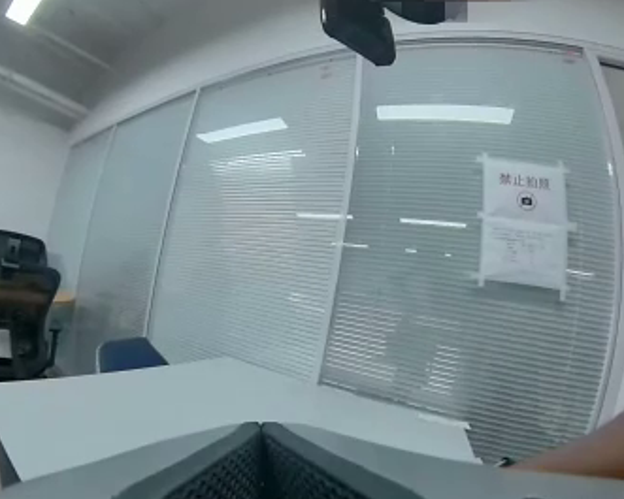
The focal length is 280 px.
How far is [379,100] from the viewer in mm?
1231

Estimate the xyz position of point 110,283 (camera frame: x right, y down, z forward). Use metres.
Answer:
(-1.424, 0.215, 1.699)

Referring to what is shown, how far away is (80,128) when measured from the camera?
2462 mm

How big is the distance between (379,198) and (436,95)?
1.748 ft

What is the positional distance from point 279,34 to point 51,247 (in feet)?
9.50

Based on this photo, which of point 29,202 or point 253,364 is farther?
point 29,202

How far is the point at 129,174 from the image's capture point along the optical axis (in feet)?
6.07

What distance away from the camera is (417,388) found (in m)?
0.94

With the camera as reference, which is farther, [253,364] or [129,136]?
[129,136]

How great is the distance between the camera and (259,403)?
77.5 centimetres

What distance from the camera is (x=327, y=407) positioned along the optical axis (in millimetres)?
847

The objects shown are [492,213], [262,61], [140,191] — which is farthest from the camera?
[140,191]

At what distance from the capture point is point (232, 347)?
1.24 metres

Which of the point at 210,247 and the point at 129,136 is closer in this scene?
the point at 210,247

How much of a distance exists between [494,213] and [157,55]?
2783 millimetres

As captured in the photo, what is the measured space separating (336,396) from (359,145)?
1.02m

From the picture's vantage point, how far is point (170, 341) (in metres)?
1.39

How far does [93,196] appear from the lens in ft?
6.65

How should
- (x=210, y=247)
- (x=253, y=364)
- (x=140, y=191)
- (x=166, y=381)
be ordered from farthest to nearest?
(x=140, y=191), (x=210, y=247), (x=253, y=364), (x=166, y=381)

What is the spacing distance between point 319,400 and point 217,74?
1.95 metres

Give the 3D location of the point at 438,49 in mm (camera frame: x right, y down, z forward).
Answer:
(605, -930, 1184)

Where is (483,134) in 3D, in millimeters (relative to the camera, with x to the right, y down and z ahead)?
(678, -458, 1045)

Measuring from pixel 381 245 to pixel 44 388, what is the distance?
119.0 centimetres
